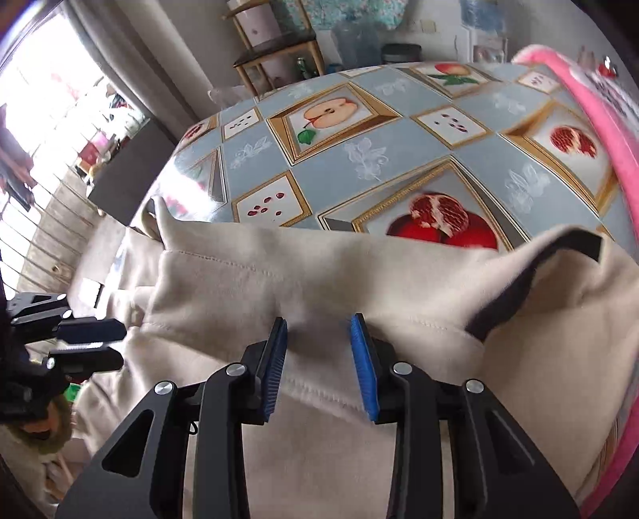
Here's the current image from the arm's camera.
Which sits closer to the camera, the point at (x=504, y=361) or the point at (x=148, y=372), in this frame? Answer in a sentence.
That would be the point at (x=504, y=361).
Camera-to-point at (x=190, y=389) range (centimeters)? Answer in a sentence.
It's about 7.0 centimetres away.
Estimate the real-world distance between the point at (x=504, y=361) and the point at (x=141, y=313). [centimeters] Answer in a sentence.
They're about 28.1 centimetres apart.
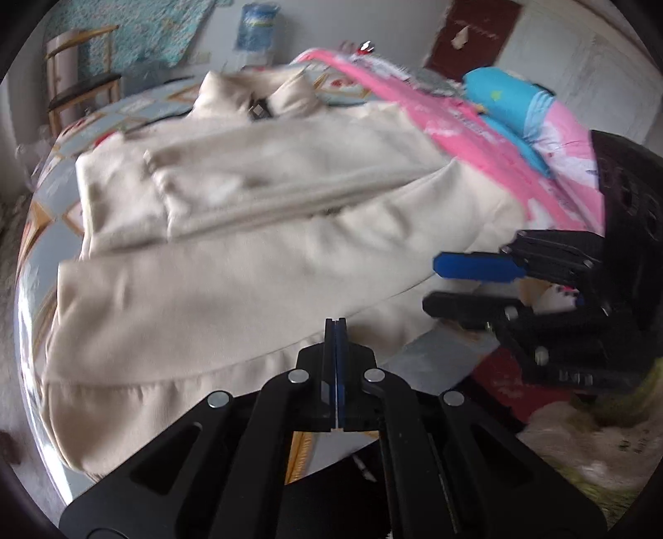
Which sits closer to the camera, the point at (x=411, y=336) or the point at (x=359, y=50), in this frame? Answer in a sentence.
That would be the point at (x=411, y=336).
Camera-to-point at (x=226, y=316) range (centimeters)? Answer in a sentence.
It's about 14.1 centimetres away.
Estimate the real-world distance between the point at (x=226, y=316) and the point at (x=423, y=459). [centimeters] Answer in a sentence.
They're about 13.0 centimetres apart.
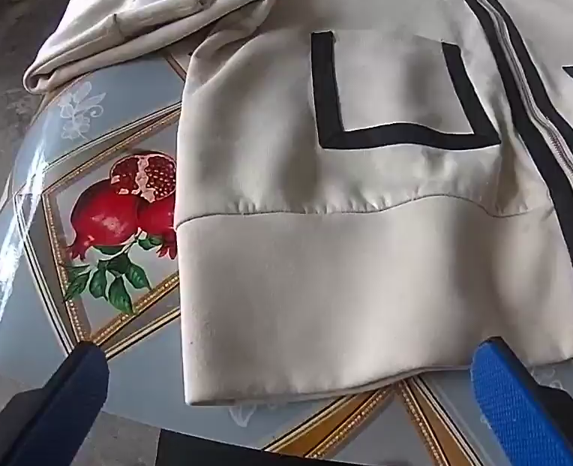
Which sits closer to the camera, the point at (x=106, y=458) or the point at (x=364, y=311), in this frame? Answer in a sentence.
That would be the point at (x=364, y=311).
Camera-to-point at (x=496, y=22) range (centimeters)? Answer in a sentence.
It's about 34.9 centimetres away.
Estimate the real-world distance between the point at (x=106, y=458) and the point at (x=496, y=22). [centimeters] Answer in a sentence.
They're about 74.5 centimetres apart.
